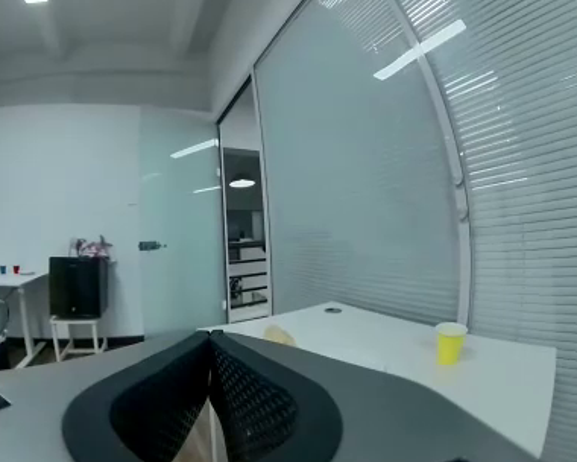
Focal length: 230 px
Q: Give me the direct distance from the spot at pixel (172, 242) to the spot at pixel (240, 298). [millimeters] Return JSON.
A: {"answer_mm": 1195}
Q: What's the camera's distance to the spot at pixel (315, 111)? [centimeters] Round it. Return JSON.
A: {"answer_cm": 113}
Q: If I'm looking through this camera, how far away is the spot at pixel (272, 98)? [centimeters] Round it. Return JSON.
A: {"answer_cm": 141}
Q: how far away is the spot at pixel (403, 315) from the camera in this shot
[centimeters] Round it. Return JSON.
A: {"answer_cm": 84}
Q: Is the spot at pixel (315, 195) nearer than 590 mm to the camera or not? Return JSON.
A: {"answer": false}
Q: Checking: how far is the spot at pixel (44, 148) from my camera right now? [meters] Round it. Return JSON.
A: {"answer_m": 1.24}
